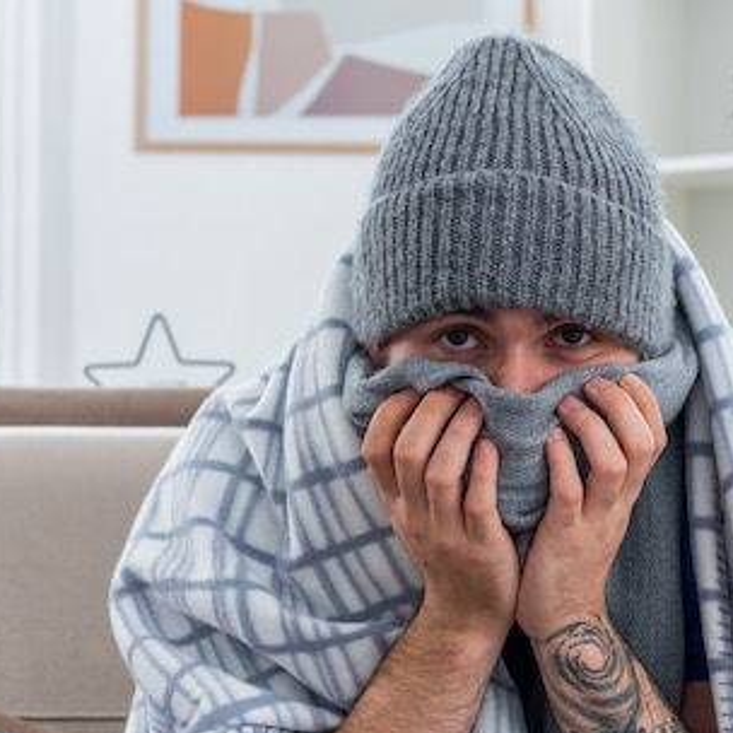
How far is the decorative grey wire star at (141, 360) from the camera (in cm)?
363.5
